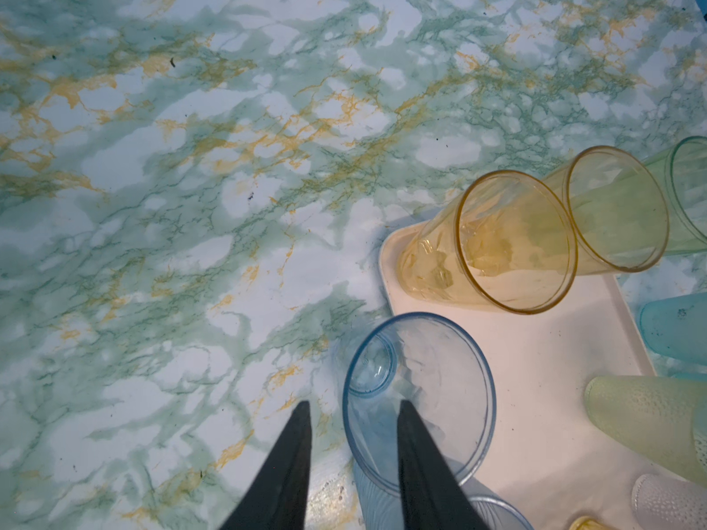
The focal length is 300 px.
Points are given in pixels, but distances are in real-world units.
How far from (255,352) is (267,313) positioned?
0.112ft

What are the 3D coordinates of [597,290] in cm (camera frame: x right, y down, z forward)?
(29.2, 2.8, 36.3)

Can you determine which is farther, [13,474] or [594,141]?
[594,141]

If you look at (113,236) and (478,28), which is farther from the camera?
(478,28)

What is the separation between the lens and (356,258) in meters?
0.306

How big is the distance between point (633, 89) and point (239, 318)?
61.8cm

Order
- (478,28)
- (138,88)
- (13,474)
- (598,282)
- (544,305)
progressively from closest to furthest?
(544,305) → (13,474) → (138,88) → (598,282) → (478,28)

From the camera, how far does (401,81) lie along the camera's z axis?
35.1 centimetres

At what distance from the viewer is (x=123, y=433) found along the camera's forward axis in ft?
0.794

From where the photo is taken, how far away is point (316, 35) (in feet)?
1.098

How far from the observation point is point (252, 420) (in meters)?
0.263

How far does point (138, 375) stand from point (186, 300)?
0.219 feet

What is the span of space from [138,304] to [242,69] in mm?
246

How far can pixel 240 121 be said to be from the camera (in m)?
0.300

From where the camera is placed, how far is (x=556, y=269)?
0.642 feet

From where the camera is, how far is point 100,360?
9.66 inches

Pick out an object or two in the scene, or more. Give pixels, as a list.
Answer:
- blue tumbler [420, 399]

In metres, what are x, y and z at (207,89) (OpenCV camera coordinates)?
(-0.153, -0.172, 0.297)
